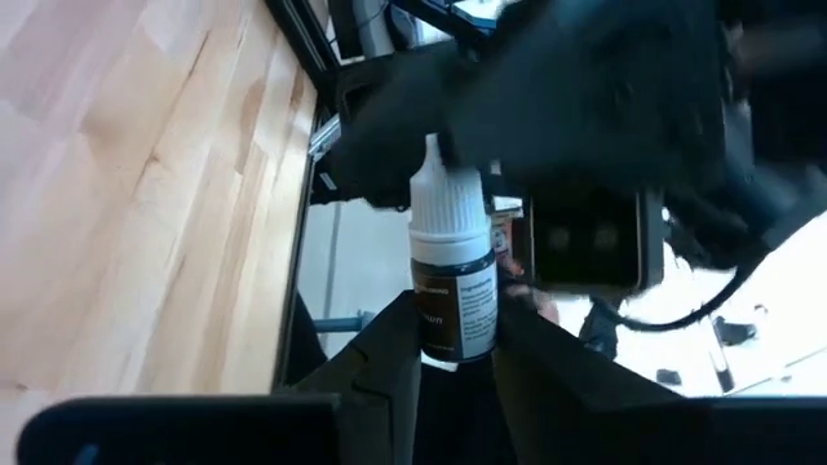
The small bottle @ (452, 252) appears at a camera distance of 3 inches.
